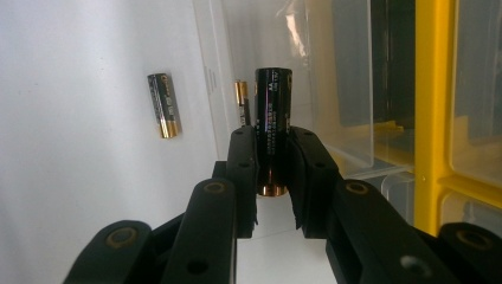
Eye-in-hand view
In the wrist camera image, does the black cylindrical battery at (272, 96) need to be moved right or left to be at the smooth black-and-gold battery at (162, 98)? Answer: Left
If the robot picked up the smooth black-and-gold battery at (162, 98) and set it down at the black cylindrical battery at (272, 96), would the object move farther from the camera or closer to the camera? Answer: Closer
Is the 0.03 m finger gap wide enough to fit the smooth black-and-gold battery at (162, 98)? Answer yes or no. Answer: Yes
